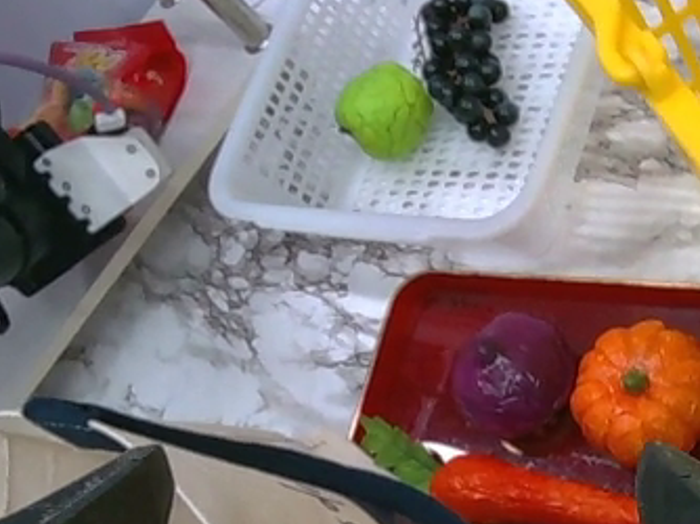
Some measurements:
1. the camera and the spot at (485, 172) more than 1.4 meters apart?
Nope
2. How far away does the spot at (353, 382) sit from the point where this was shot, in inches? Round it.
Approximately 23 inches.
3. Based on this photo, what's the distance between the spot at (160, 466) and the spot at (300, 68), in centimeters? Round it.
Straight line: 54 centimeters.
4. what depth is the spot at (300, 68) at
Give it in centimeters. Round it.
Its depth is about 65 centimeters.
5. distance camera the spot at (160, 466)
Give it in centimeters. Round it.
I'd estimate 15 centimeters.
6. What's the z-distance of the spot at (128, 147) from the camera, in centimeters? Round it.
The camera is 59 centimeters from the spot at (128, 147).
